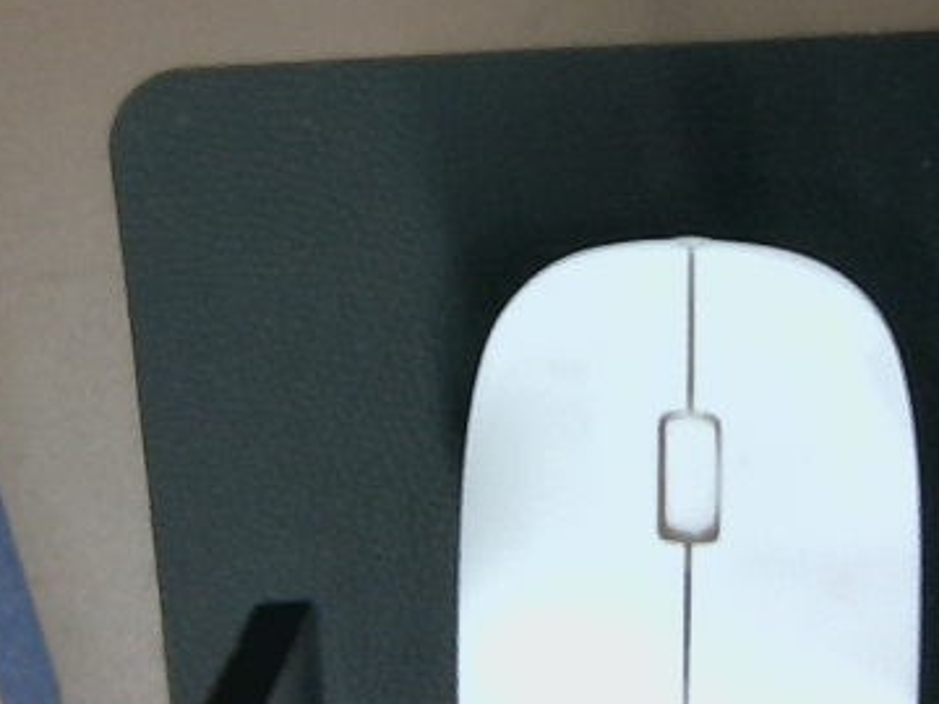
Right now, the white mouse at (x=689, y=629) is 1.0 cm from the gripper tips.
